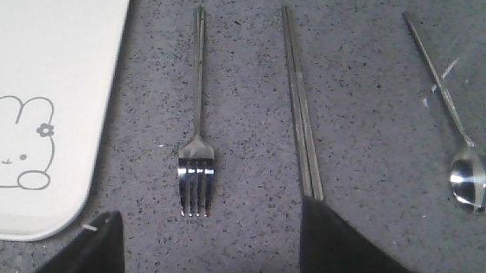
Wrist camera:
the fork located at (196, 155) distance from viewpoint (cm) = 29.6
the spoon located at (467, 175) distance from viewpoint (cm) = 29.3
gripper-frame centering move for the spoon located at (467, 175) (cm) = right by 17.3; down by 6.4
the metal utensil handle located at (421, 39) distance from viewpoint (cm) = 36.2
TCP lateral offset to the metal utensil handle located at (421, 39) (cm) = right by 17.6
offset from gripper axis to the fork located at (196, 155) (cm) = left by 1.1; down by 5.3
